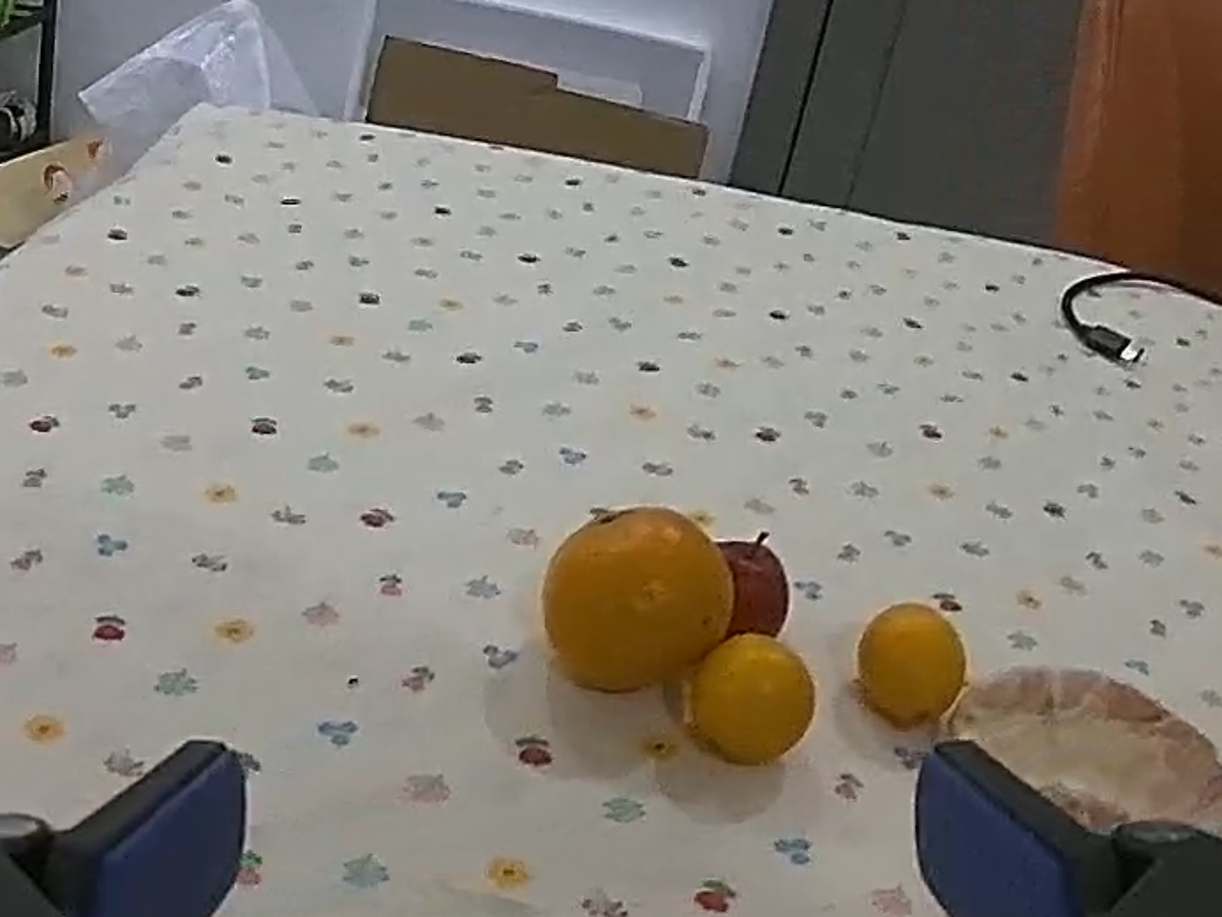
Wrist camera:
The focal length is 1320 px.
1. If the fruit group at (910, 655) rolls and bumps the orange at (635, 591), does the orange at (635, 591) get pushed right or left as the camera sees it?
Left.
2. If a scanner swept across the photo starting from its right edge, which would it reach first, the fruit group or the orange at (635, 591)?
The fruit group.
